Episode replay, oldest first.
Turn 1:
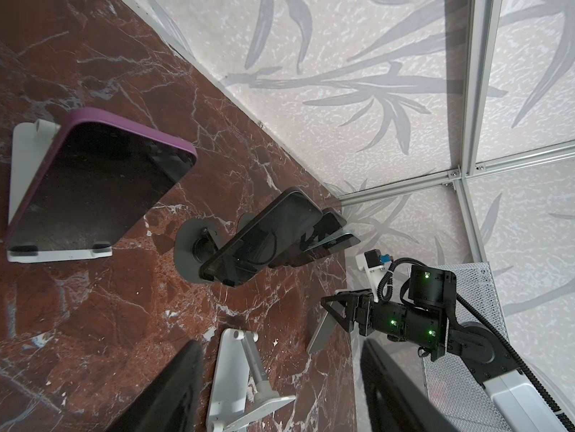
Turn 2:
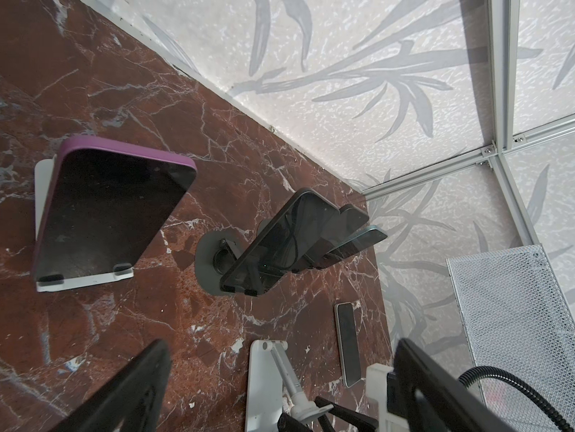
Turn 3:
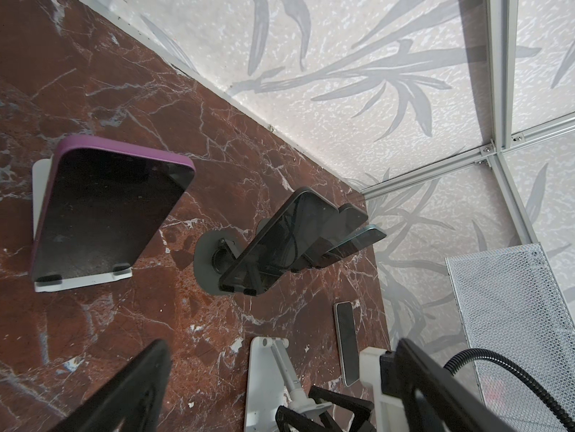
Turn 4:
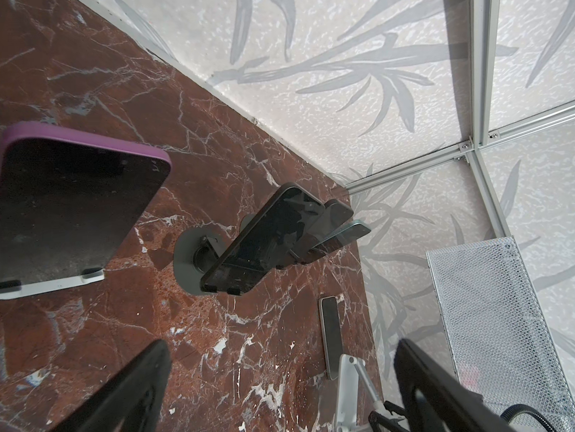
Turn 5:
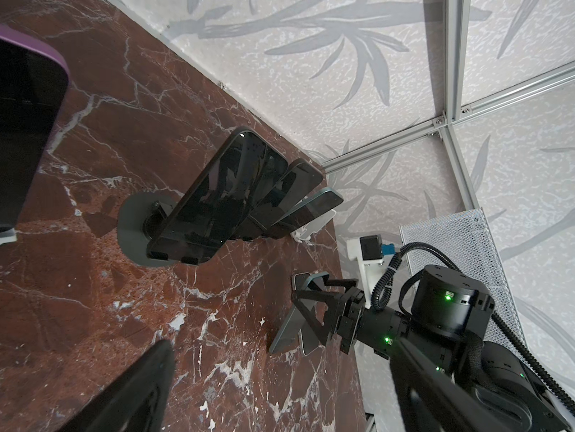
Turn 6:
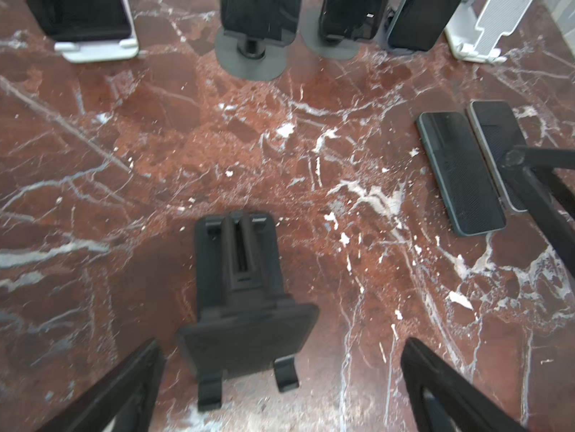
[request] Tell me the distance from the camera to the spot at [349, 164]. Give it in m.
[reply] 0.267 m, roughly.
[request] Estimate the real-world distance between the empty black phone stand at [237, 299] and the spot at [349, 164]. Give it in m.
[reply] It comes to 0.191 m.
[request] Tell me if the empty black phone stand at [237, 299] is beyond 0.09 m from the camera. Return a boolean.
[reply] true
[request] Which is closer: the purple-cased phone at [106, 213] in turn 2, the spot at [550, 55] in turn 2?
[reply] The purple-cased phone at [106, 213] in turn 2, by the look of it.
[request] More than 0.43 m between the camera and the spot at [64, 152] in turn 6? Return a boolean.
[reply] false
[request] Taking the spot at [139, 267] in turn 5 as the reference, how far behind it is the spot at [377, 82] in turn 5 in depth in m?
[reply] 0.297 m farther.
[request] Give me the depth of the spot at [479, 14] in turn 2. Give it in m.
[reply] Close to 0.375 m.
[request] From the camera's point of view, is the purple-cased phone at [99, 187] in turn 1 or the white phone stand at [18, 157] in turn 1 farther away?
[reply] The white phone stand lies farther out.
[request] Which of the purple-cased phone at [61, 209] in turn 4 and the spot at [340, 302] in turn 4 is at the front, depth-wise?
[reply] The purple-cased phone at [61, 209] in turn 4, by the look of it.
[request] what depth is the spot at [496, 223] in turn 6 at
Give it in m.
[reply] Somewhere near 0.284 m.
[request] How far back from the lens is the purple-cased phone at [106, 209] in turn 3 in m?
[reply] Depth: 0.151 m.
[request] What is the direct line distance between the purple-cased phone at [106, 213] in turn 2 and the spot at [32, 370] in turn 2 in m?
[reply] Close to 0.140 m.
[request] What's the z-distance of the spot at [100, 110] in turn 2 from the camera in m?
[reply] Around 0.263 m.
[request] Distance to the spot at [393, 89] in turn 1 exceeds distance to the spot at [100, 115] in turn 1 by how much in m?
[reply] The spot at [393, 89] in turn 1 sits 0.371 m further back.
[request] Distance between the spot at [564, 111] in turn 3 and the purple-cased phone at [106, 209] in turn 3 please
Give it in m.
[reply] About 0.915 m.
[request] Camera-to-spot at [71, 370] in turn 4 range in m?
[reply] That's 0.196 m.
